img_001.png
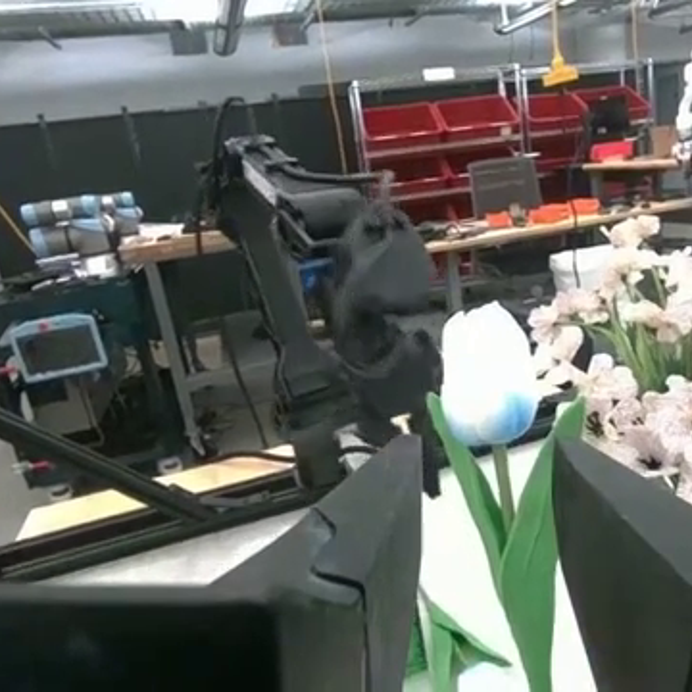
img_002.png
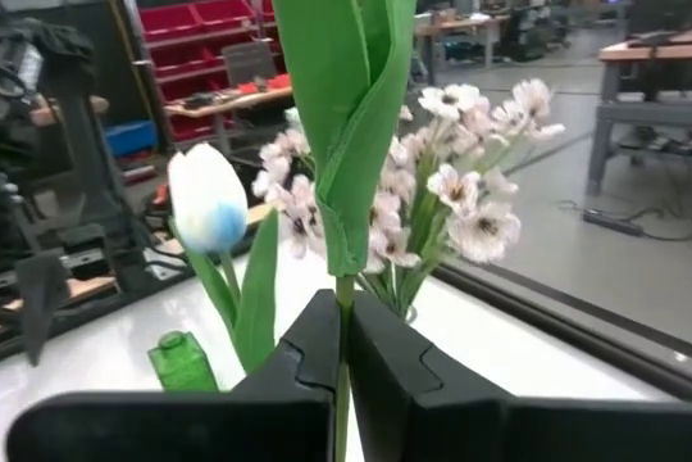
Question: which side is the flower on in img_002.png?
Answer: left

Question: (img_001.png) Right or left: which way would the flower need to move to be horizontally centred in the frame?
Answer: left

